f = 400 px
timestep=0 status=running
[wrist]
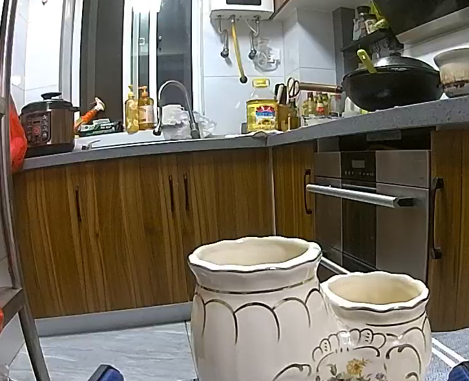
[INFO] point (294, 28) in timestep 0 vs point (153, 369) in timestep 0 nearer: point (153, 369) in timestep 0
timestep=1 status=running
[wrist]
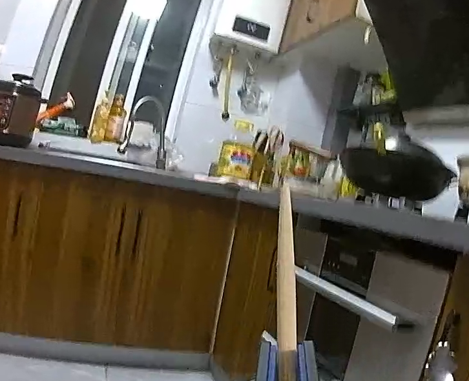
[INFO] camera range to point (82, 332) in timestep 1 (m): 1.39
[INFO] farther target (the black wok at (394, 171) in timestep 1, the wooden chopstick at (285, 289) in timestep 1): black wok
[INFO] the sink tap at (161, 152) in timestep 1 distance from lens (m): 1.91
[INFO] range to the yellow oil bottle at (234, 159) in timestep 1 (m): 1.86
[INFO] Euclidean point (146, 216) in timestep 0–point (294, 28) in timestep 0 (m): 1.29
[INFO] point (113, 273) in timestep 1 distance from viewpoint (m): 1.42
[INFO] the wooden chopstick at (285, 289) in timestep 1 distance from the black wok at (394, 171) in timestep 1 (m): 1.00
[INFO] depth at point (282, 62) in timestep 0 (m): 2.24
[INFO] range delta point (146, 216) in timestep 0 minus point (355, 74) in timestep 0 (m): 0.45
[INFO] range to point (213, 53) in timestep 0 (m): 2.21
